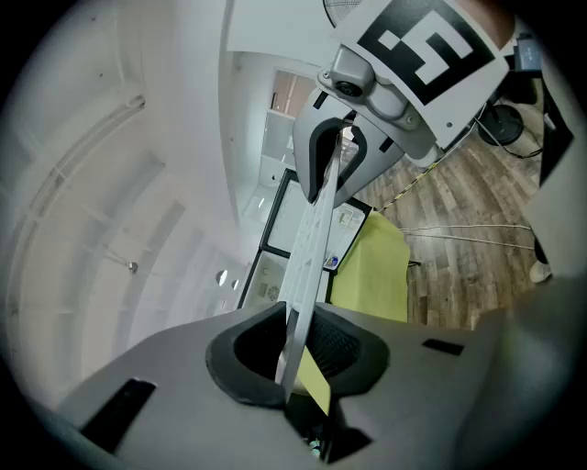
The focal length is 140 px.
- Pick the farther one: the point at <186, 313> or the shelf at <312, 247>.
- Looks like the point at <186, 313>.
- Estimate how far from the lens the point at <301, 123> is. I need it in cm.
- About 10.5 centimeters.
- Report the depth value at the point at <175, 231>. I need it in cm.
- Approximately 287.5 centimeters.
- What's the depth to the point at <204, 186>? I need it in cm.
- Roughly 259.2 centimeters.
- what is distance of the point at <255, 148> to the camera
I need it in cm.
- Depth: 325.4 centimeters.
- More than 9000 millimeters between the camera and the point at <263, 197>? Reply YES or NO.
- NO
